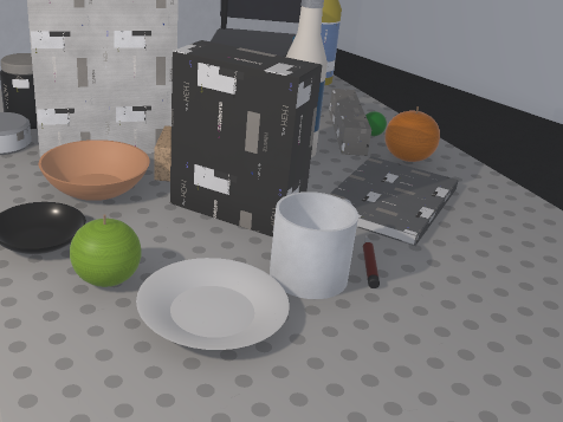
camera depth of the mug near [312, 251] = 656 millimeters
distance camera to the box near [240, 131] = 743 millimeters
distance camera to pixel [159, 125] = 941 millimeters
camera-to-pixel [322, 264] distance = 664 millimeters
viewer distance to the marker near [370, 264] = 730 millimeters
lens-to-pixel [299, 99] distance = 705 millimeters
